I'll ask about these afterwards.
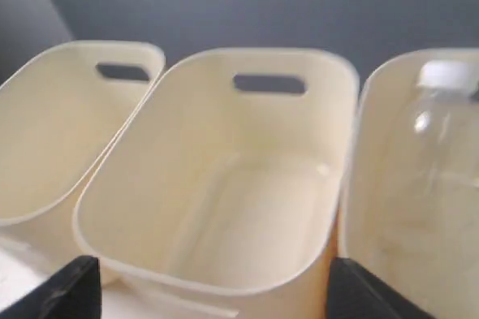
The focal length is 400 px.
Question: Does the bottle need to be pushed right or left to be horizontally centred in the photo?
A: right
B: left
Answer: B: left

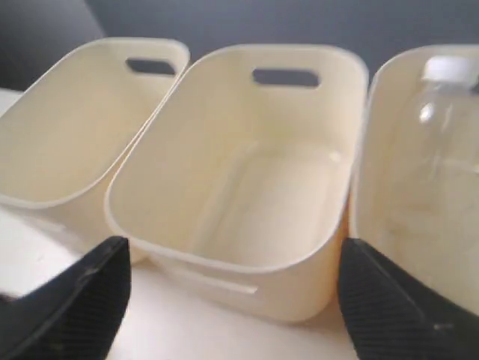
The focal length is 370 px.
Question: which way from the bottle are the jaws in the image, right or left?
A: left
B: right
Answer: A: left

